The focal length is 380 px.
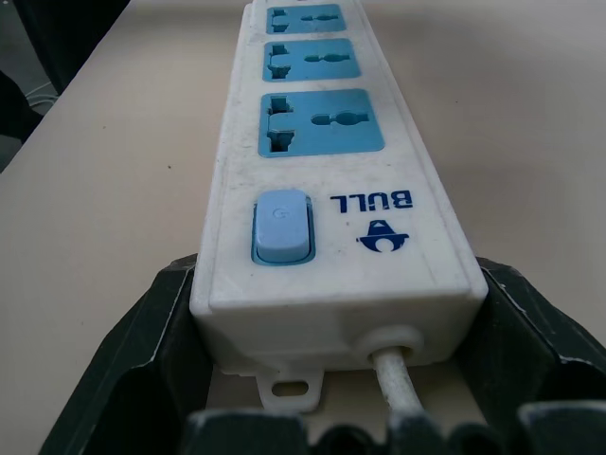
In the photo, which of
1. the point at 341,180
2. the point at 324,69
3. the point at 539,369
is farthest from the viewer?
the point at 324,69

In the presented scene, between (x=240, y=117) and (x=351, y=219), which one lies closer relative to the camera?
(x=351, y=219)

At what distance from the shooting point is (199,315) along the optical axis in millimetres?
67

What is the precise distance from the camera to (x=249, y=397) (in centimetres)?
9.1

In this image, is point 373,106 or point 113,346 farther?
point 373,106

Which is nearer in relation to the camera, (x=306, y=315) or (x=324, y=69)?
(x=306, y=315)

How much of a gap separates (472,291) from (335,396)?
0.043 meters

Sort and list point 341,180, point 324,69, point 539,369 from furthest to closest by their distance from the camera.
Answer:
point 324,69, point 341,180, point 539,369

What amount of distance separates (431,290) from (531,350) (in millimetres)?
18

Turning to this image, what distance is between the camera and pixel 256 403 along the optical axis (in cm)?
9.0

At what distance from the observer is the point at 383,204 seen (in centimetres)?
8.1

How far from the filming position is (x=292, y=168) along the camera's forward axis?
91mm

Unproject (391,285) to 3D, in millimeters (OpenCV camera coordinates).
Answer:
(17, 11, 67)

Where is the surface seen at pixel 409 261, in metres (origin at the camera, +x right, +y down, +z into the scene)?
(0.021, 0.006, 0.071)

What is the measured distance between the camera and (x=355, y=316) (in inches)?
2.70

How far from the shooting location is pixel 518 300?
66mm

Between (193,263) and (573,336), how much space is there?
0.072 metres

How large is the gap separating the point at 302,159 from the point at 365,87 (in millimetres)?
40

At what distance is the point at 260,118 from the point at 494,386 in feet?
0.281

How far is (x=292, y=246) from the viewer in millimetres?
71

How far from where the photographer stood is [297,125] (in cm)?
10.3

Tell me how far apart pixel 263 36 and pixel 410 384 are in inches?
5.25

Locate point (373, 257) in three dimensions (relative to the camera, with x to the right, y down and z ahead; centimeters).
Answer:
(1.5, 0.6, 7.2)
